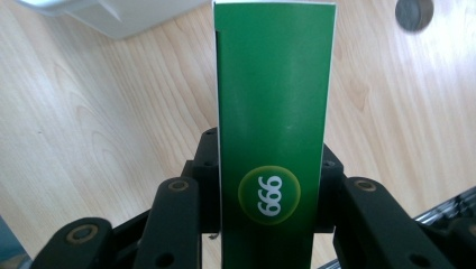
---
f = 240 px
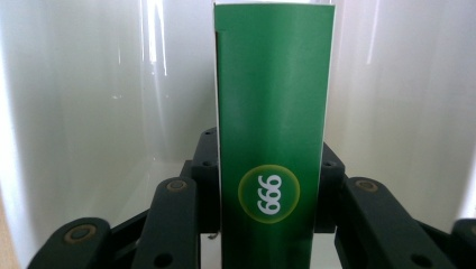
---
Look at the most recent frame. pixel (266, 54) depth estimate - 6.0 cm.
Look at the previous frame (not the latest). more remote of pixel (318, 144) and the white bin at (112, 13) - The white bin at (112, 13).
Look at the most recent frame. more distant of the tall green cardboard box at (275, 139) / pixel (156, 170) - Pixel (156, 170).
